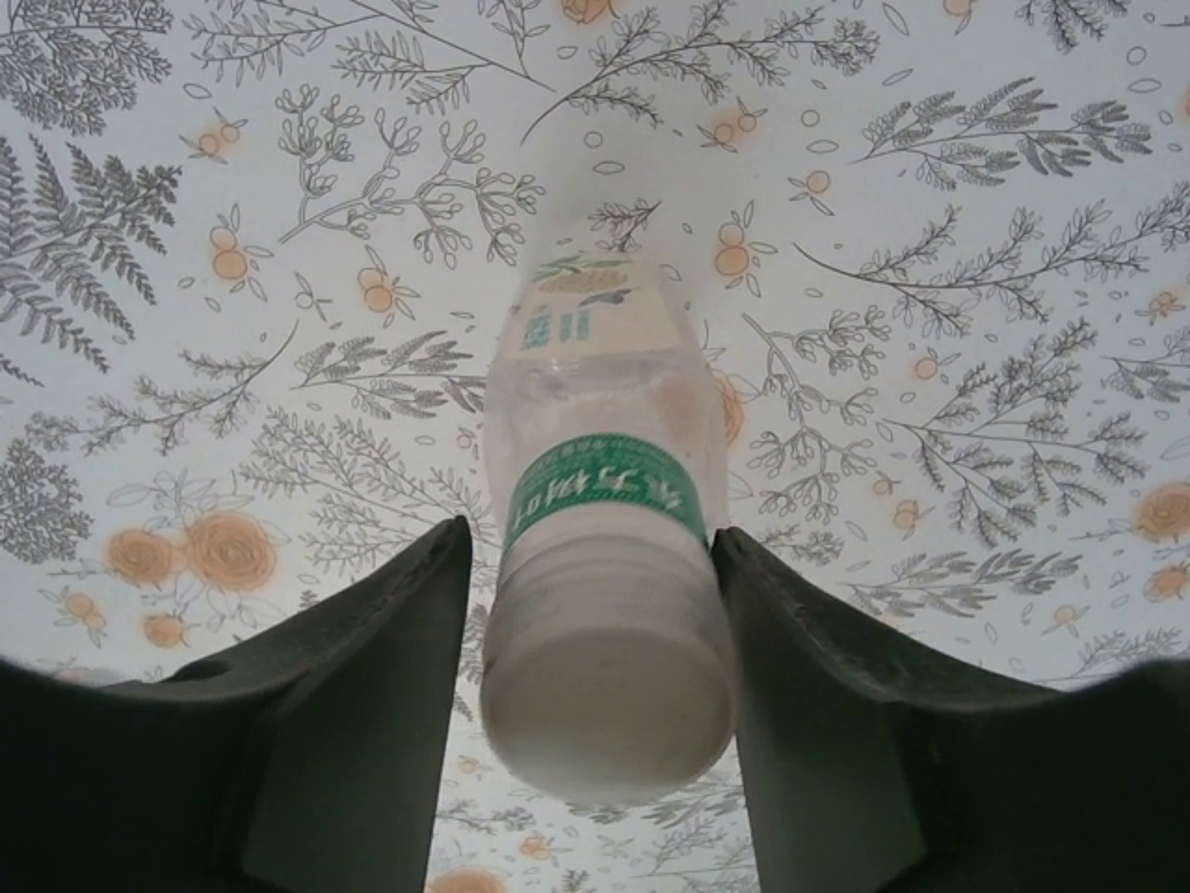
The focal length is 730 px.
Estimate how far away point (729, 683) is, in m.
0.11
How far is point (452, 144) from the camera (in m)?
0.27
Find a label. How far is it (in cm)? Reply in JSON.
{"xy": [588, 469], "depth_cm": 13.9}
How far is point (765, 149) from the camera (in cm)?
27.1
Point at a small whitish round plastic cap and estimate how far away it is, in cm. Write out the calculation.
Pixel: (608, 707)
Edges: (484, 681), (733, 681)
Apparent size = 733 - 484 = 249 px
Real size ≈ 3.8 cm
Distance = focal length * real size / apparent size = 730 * 3.8 / 249 = 11.1 cm
